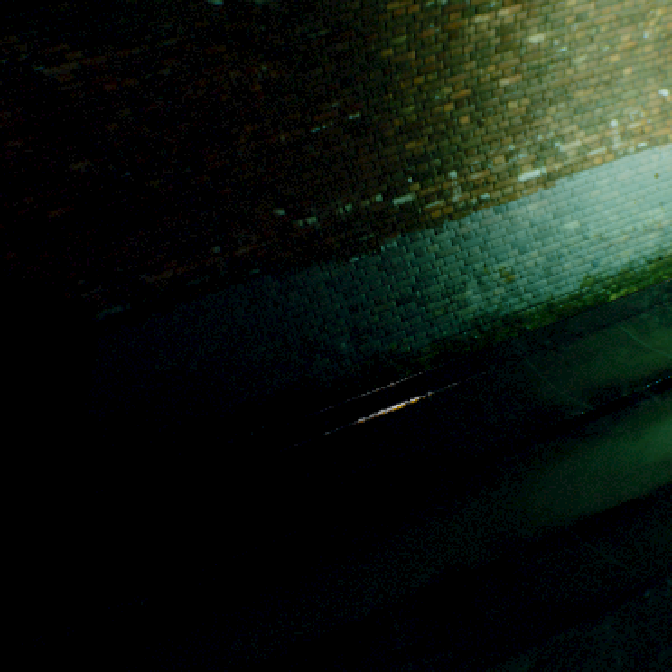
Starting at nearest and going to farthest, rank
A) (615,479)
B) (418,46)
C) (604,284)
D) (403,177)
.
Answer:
(615,479) → (418,46) → (403,177) → (604,284)

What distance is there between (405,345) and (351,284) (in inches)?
37.9

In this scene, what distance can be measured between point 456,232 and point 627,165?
240cm

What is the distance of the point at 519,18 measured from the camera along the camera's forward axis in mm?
5939

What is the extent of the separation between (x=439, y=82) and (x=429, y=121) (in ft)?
1.42

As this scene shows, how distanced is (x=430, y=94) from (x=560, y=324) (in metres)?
3.10

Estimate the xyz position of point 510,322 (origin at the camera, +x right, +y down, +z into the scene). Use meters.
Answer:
(2.14, -0.19, 6.86)

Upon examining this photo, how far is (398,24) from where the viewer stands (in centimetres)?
562

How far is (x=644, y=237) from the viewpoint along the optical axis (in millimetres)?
6949

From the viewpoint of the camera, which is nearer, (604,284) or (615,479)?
(615,479)

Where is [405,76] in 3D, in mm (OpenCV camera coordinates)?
(767, -2814, 6033)

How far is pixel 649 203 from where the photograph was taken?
6.91 metres

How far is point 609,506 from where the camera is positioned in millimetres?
4021

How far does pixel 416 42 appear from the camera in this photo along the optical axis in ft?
19.1

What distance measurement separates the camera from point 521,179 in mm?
6677

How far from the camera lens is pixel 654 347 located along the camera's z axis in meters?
6.28

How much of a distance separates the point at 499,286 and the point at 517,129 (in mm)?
1874

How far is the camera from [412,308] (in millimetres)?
6702

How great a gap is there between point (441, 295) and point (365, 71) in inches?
103

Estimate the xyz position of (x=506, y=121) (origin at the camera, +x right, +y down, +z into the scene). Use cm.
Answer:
(202, -254, 651)

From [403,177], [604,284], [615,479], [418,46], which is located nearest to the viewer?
[615,479]

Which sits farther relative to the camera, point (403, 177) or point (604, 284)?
point (604, 284)
